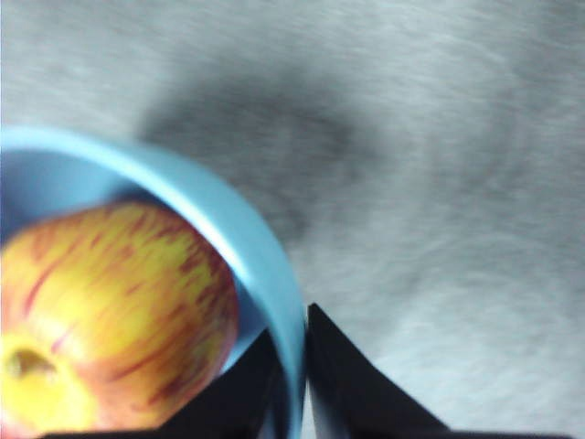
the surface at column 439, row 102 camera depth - 0.128 m
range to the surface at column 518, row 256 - 0.130 m
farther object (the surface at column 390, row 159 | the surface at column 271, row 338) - the surface at column 390, row 159
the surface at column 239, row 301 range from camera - 0.129 m
